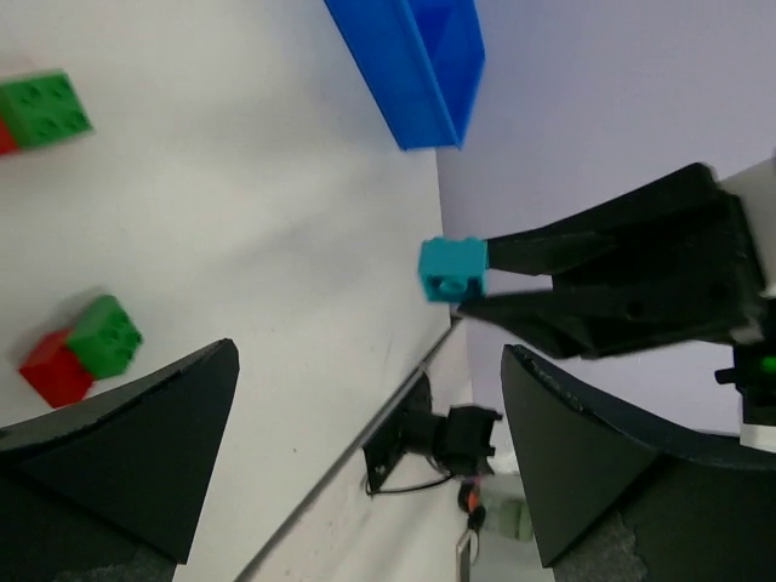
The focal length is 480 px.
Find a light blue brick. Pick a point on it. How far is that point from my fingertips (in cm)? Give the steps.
Where the fingertips would meet: at (367, 350), depth ≈ 14.9 cm
Light blue brick: at (454, 266), depth ≈ 22.3 cm
Forward = object depth - fingertip depth = 22.3 - 14.9 = 7.4 cm
Right of the fingertips ≈ 3.8 cm
Down from the fingertips ≈ -3.1 cm
Distance = √(forward² + right² + down²) = √(7.4² + 3.8² + (-3.1)²) = 8.9 cm
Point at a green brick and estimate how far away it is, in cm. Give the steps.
Location: (103, 340)
Edges: (82, 315), (128, 361)
Span in the image = √((128 - 82)² + (361 - 315)²) = 65 px
Actual span ≈ 3.8 cm
Distance = focal length × actual span / span in the image = 480 × 3.8 / 65 = 28.1 cm
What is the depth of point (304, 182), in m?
0.477
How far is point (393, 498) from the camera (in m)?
0.705
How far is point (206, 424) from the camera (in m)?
0.126
